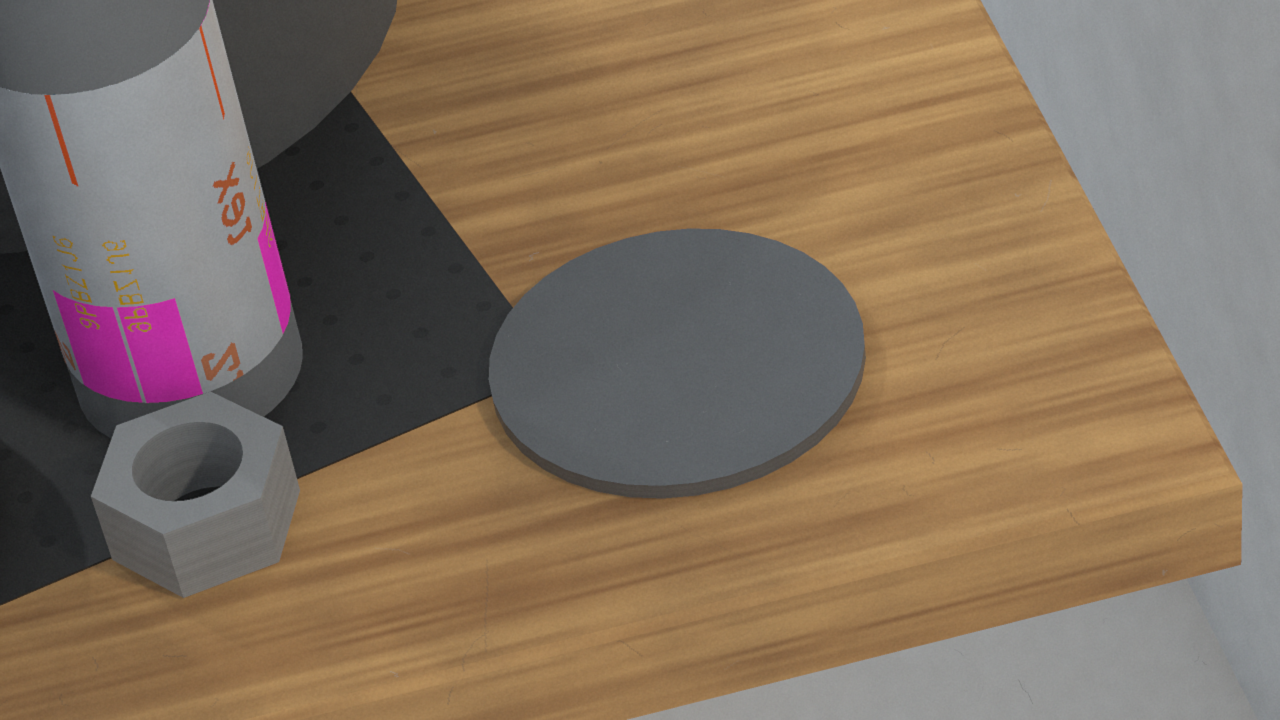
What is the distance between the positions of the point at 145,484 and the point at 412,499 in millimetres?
59

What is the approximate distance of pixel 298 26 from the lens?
0.777 meters

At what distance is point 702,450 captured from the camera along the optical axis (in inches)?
27.02

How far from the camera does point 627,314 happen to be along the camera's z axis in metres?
0.723

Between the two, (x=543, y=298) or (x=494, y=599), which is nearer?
(x=494, y=599)

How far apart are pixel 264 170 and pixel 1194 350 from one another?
0.897m

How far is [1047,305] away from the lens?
715 millimetres

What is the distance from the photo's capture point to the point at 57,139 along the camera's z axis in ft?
2.141

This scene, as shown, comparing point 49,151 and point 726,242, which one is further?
point 726,242

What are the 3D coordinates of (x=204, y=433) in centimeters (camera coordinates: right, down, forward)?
(-9.7, 1.6, 69.1)

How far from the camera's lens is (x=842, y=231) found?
0.743 metres

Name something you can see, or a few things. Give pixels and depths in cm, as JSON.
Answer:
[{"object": "nut", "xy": [211, 521], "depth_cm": 66.7}]

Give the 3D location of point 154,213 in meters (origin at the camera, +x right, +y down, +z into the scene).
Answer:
(-0.105, -0.032, 0.668)

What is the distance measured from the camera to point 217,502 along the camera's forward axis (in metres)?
0.669

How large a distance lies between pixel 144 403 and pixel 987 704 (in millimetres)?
1036

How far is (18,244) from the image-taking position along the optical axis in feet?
2.533

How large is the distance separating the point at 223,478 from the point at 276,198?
0.336 ft
